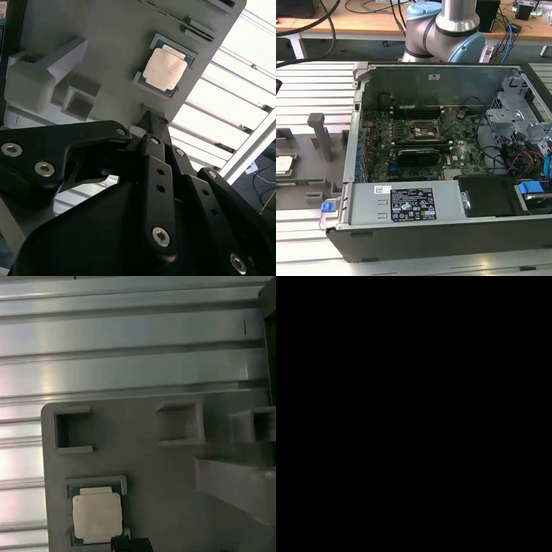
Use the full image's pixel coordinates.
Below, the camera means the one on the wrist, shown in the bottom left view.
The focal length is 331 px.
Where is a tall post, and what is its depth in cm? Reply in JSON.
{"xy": [252, 487], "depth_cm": 17.9}
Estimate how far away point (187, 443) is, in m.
0.27
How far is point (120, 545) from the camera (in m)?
0.15
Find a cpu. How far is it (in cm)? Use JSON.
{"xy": [97, 516], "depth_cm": 29.1}
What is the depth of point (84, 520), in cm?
29.0
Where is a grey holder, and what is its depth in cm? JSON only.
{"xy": [162, 495], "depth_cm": 30.7}
